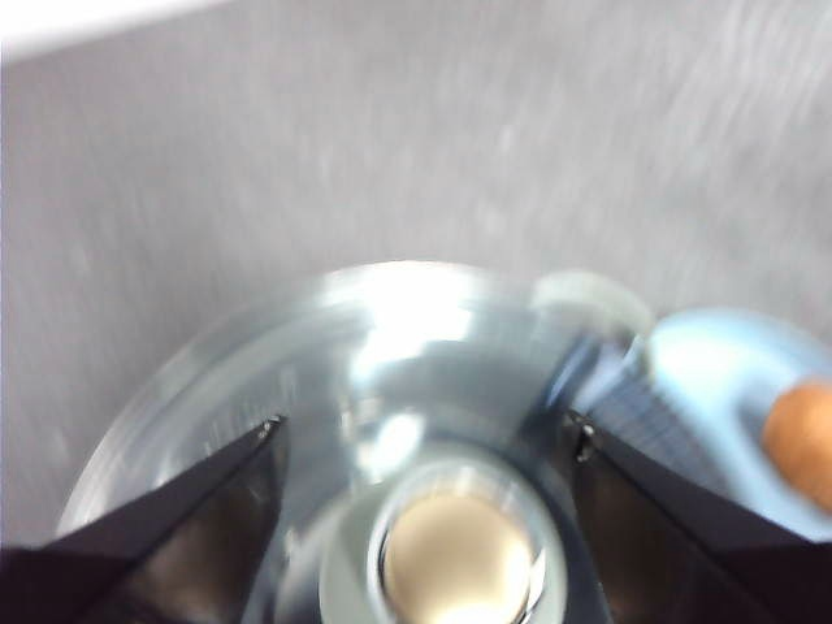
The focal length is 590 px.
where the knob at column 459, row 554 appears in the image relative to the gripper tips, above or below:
below
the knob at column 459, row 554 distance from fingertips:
2 inches
